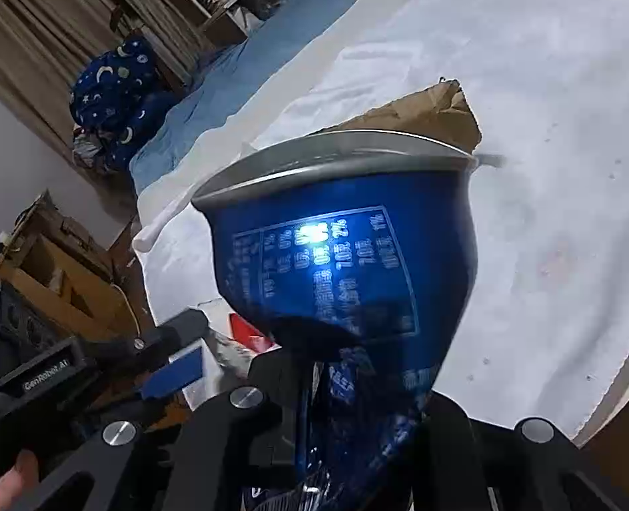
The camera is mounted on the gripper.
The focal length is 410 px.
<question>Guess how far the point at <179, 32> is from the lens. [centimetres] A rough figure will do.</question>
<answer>approximately 253 centimetres</answer>
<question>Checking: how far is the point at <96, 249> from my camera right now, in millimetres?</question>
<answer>approximately 2785 millimetres</answer>
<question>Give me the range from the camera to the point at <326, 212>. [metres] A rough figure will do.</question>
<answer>approximately 0.07 metres</answer>
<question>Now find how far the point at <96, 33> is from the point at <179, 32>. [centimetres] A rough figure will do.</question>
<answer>approximately 62 centimetres</answer>
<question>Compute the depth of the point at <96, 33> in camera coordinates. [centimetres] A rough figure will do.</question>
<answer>approximately 225 centimetres</answer>
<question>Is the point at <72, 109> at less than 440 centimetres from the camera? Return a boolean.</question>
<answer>true</answer>
